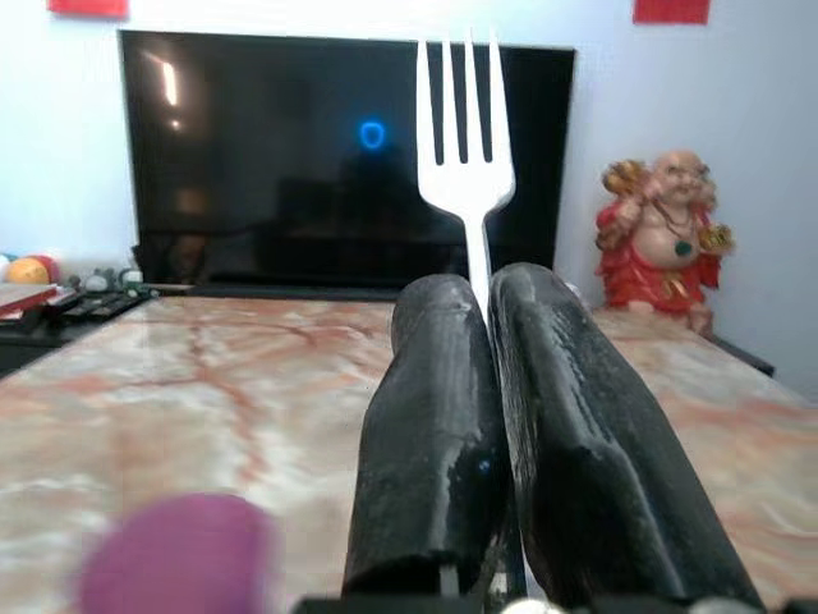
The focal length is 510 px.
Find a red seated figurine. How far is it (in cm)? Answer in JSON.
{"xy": [657, 237], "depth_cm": 120.8}
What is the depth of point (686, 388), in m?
0.588
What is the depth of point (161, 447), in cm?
42.8
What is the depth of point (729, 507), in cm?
37.6
